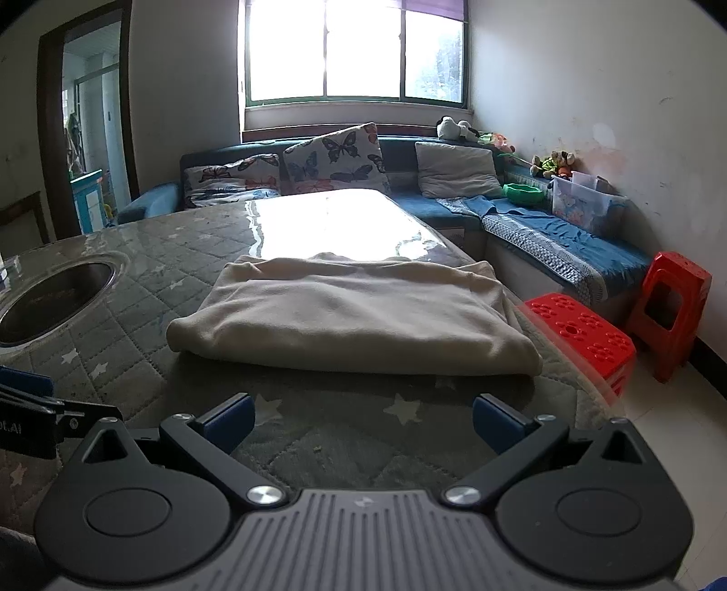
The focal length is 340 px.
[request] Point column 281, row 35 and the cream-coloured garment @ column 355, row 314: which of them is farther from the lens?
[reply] point column 281, row 35
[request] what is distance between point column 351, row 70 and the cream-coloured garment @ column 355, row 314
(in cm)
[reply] 305.7 centimeters
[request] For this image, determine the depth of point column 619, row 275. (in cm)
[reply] 114.2 centimeters
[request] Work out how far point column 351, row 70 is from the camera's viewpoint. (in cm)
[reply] 241.0 centimeters
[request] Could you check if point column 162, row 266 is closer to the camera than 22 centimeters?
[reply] no
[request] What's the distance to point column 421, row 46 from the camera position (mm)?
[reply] 2370 millimeters
